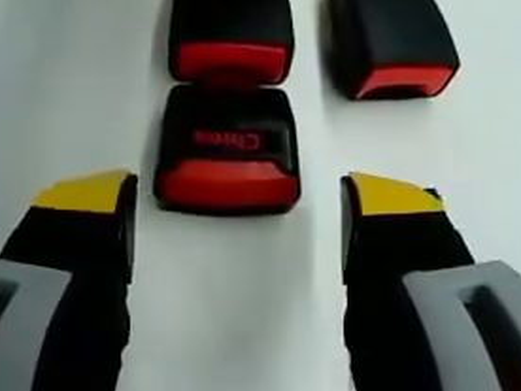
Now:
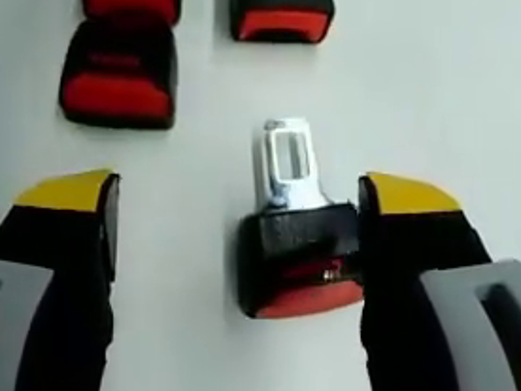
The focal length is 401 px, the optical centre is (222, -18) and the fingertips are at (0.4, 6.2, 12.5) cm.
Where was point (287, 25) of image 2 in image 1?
[410, 81]
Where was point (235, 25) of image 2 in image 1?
[348, 82]
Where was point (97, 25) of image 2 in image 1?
[191, 89]
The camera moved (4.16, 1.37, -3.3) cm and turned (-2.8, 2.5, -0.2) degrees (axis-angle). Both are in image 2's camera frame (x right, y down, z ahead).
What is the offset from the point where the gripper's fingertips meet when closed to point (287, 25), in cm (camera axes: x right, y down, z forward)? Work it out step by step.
In image 1: (410, 81)
Lens distortion: too large to triangulate
Depth by eye ~ 19.6 cm
Right of the camera = (x - centre x) * depth / focal length = (287 - 222) * 19.6 / 401 = 3.2 cm
Down from the camera = (y - centre y) * depth / focal length = (25 - (-18)) * 19.6 / 401 = 2.1 cm
From the fingertips = (right, down, depth) - fingertips = (3.2, 2.1, 19.6) - (0.4, 6.2, 12.5) = (2.8, -4.1, 7.1) cm
Between the fingers? no
